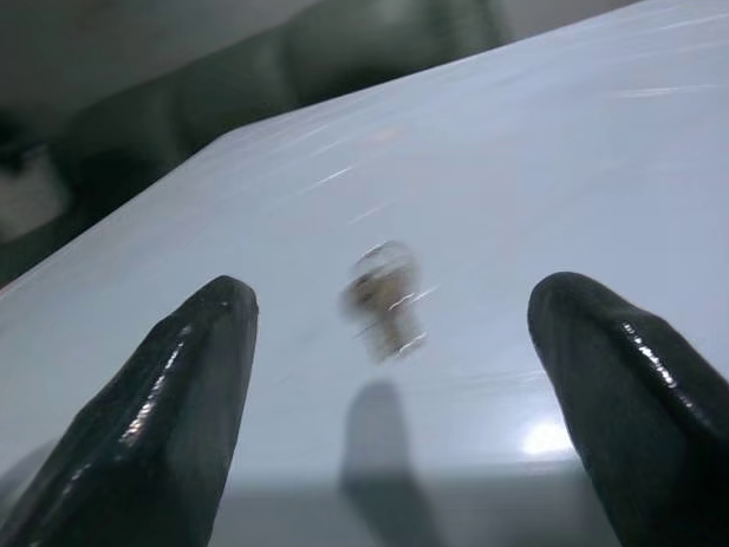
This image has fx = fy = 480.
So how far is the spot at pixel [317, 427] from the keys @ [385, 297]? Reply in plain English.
Straight line: 6.5 centimeters.
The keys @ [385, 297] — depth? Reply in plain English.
Roughly 19.7 centimeters from the viewpoint.
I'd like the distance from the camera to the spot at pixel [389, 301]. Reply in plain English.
Roughly 19.3 centimeters from the viewpoint.
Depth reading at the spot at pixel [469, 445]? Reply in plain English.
Its depth is about 12.6 centimeters.
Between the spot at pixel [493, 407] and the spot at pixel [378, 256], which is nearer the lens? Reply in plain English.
That would be the spot at pixel [493, 407].
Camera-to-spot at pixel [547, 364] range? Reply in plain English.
9.9 centimeters, roughly.
